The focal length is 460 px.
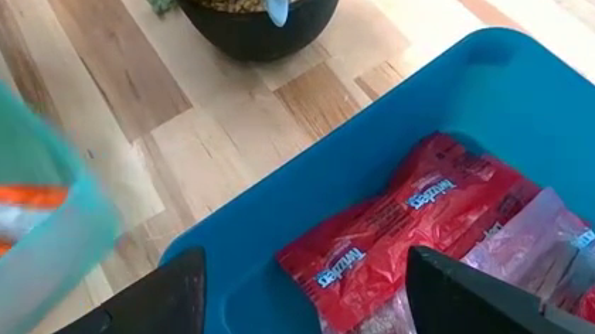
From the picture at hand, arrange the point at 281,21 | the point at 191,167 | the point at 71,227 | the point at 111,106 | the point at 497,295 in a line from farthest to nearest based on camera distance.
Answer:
the point at 111,106 > the point at 191,167 > the point at 71,227 > the point at 281,21 > the point at 497,295

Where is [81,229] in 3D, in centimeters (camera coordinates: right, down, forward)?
(-11.1, 3.2, 22.9)

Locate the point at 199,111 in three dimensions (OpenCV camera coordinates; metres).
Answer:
(-0.059, -0.033, 0.274)

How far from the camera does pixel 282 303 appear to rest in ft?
0.71

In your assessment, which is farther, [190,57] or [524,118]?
[190,57]

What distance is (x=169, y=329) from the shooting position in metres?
0.07

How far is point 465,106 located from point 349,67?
77 millimetres

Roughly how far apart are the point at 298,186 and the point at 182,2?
0.395 ft

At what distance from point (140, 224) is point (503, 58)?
0.20 metres

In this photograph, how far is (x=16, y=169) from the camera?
26.0 centimetres

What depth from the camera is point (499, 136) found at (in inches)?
9.29

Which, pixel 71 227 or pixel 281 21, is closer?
pixel 281 21

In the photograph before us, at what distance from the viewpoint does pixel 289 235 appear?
22.3 cm

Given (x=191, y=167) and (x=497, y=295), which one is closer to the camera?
(x=497, y=295)

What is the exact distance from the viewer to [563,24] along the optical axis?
11.47 inches

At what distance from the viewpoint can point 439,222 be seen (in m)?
0.22

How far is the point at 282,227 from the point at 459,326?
134 millimetres

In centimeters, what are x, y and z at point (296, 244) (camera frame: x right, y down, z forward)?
(-0.1, 3.8, 22.5)

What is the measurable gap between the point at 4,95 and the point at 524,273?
1.019ft

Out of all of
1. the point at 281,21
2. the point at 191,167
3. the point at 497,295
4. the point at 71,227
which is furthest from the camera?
the point at 191,167

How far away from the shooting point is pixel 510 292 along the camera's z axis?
8.1 cm

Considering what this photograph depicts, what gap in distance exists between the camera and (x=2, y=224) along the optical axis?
0.22 metres
